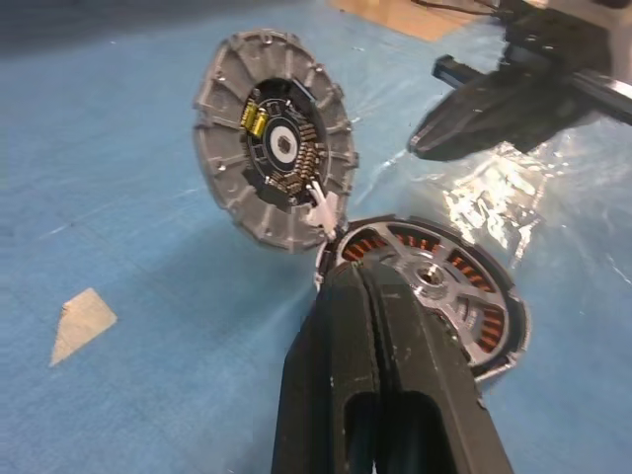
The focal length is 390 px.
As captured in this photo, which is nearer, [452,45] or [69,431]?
[69,431]

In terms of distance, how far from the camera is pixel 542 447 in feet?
0.516

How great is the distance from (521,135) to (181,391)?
19.0 centimetres

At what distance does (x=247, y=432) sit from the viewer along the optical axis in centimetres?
14.5

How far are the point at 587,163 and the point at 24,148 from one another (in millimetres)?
442

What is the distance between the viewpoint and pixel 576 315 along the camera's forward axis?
0.696 feet

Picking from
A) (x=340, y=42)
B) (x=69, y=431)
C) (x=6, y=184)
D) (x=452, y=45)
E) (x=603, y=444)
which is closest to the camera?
(x=69, y=431)

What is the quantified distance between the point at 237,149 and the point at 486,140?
0.107 meters

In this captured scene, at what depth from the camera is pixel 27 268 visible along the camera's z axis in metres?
0.181

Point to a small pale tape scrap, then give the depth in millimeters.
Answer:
(80, 320), 167 millimeters

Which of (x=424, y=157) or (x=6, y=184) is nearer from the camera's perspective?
(x=424, y=157)

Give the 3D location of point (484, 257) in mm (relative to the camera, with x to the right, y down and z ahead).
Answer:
(80, 8, 185)

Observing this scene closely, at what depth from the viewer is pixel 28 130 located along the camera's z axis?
255 millimetres

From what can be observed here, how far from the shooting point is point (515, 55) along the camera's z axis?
7.10 inches

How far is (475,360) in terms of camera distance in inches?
5.81

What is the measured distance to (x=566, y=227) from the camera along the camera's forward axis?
10.61 inches

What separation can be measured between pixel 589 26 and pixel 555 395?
0.167 m

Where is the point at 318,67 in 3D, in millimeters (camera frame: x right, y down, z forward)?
(1, -78, 173)
